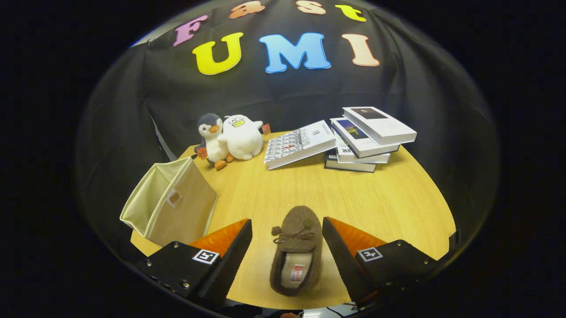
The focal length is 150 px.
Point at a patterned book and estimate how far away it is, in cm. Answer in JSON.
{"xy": [309, 140], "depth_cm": 46.4}
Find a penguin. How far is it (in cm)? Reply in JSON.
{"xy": [209, 124], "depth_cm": 46.7}
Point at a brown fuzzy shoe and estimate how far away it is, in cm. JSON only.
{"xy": [305, 240], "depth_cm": 21.0}
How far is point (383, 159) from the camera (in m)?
0.376
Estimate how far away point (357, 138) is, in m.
0.399
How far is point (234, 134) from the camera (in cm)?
50.6
